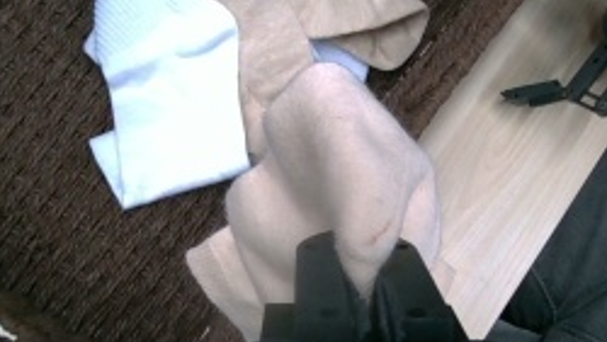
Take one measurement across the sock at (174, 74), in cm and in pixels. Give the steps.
Real size ≈ 8.0 cm
Edges: (107, 80), (237, 69)
Size in the image = sqrt((237 - 107)^2 + (80 - 69)^2) = 130 px
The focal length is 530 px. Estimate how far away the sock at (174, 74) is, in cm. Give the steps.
Depth = focal length * real size / size in the image = 530 * 8.0 / 130 = 32.6 cm
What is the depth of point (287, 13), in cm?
33.8
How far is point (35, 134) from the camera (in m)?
0.323
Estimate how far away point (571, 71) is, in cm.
40.8
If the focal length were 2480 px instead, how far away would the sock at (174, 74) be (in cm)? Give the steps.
Depth = focal length * real size / size in the image = 2480 * 8.0 / 130 = 152.6 cm
